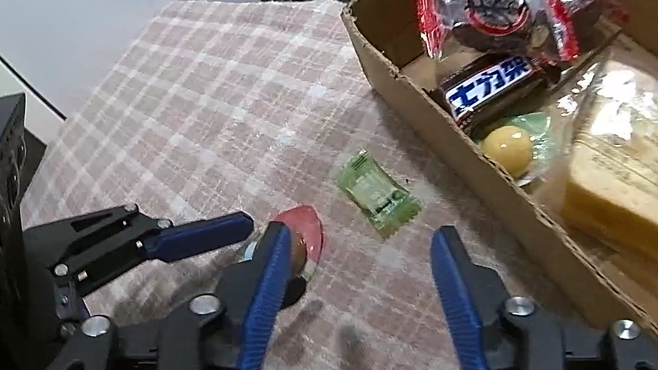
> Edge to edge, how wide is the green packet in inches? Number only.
0.9
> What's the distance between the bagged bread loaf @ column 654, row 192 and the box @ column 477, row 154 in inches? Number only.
3.2
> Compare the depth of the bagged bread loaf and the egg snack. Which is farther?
egg snack
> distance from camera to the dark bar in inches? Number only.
7.0
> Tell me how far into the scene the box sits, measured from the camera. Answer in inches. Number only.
4.9
